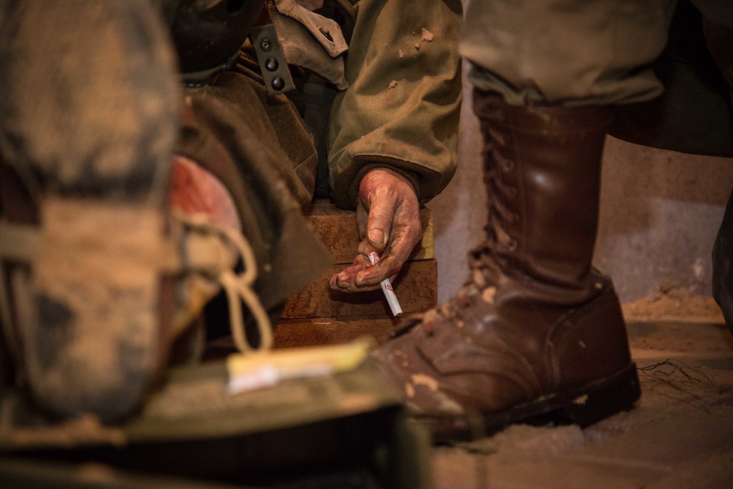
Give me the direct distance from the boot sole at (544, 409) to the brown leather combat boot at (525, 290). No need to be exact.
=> They're about 113 millimeters apart.
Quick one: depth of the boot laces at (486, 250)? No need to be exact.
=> I'd estimate 944 millimeters.
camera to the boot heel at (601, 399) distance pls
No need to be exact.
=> The camera is 928 millimeters from the boot heel at (601, 399).
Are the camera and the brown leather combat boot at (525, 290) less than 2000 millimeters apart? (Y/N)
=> Y
